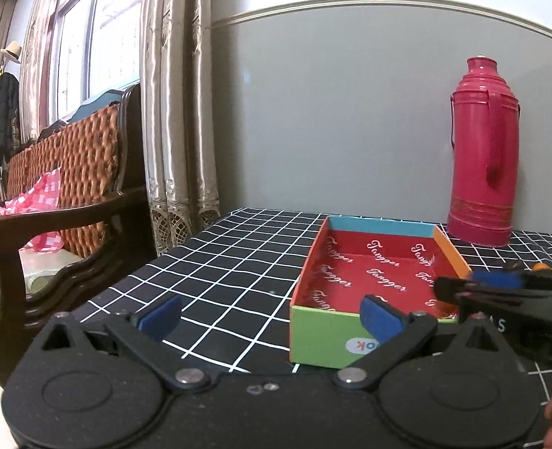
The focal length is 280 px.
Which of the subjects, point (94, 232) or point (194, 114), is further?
point (94, 232)

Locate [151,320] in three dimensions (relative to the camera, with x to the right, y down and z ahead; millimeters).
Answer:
(-50, 38, 98)

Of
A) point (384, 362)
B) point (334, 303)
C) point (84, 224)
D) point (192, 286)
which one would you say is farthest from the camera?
point (84, 224)

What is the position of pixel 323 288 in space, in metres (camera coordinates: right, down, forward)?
(0.055, 0.074, 0.313)

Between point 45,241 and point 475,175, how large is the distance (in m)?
1.23

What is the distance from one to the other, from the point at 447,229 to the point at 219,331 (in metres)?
0.48

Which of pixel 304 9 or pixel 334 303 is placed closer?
pixel 334 303

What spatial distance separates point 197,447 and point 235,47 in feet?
2.61

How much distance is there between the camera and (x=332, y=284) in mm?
320

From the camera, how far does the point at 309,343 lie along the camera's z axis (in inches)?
7.44

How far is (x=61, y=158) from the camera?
0.82 m

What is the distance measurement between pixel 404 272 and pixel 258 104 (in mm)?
533

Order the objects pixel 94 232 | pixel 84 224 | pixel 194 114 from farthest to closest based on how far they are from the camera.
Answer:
pixel 94 232, pixel 194 114, pixel 84 224

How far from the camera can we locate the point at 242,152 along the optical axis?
708mm

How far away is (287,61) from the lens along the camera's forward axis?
0.60 m

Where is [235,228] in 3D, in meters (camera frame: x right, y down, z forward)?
(-0.081, 0.007, 0.547)

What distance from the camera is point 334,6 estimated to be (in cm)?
51.1

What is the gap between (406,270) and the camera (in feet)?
1.12

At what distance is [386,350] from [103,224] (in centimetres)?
79.4

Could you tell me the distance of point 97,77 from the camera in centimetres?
102.6

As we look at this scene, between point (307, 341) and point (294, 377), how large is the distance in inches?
5.51

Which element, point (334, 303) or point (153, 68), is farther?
point (153, 68)

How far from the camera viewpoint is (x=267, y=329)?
0.810 feet
